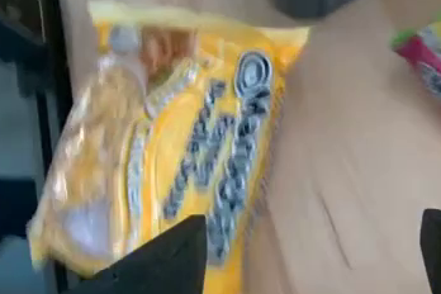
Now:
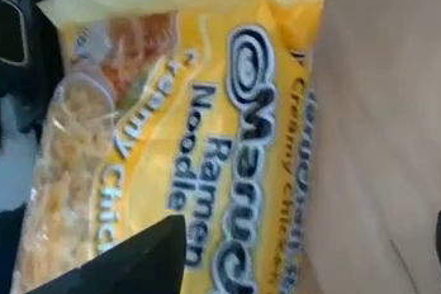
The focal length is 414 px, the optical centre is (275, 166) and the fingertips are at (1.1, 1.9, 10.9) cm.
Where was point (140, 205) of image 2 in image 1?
[166, 147]
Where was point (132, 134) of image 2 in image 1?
[160, 103]
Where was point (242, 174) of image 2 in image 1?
[242, 135]
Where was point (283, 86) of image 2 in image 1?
[273, 89]
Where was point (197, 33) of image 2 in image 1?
[215, 48]
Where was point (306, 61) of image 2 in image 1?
[284, 79]
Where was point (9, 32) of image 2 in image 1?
[32, 13]
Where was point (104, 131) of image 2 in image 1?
[136, 100]
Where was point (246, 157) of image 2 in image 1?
[246, 125]
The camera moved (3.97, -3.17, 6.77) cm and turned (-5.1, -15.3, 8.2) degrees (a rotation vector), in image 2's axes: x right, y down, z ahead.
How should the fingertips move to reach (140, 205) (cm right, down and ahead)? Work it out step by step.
Match in image 1: (166, 147)
Lens distortion: small
With the camera's turn undone = (166, 147) rotated by (5.1, 15.3, -8.2) degrees = (274, 119)
Disparity in x = 274 − 140 = 134 px
Pixels from centre = 274 − 275 = -1 px
Depth = (focal length × move right − pixels from centre × move ahead) ÷ disparity = (414 × 3.97 − (-1) × 6.77) ÷ 134 = (1643.58 − (-6.77)) ÷ 134 = 1650.35 ÷ 134 = 12.3 cm
Right of the camera = (x − centre x) × depth ÷ focal length = (140 − 275) × 12.3 ÷ 414 = -4.0 cm
Down from the camera = (y − centre y) × depth ÷ focal length = (205 − 166) × 12.3 ÷ 414 = 1.2 cm
From the fingertips = (right, down, depth) − fingertips = (-4.0, 1.2, 12.3) − (1.1, 1.9, 10.9) = (-5.1, -0.7, 1.4) cm
Between the fingers? no
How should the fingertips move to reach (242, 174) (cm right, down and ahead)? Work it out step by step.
Match in image 1: (242, 135)
Lens distortion: small
With the camera's turn undone = (242, 135) rotated by (5.1, 15.3, -8.2) degrees = (347, 94)
Disparity in x = 347 − 242 = 105 px
Pixels from centre = 347 − 275 = 72 px
Depth = (focal length × move right − pixels from centre × move ahead) ÷ disparity = (414 × 3.97 − 72 × 6.77) ÷ 105 = (1643.58 − 487.44) ÷ 105 = 1156.14 ÷ 105 = 11.0 cm
Right of the camera = (x − centre x) × depth ÷ focal length = (242 − 275) × 11.0 ÷ 414 = -0.9 cm
Down from the camera = (y − centre y) × depth ÷ focal length = (174 − 166) × 11.0 ÷ 414 = 0.2 cm
From the fingertips = (right, down, depth) − fingertips = (-0.9, 0.2, 11.0) − (1.1, 1.9, 10.9) = (-2.0, -1.7, 0.1) cm
Between the fingers? maybe
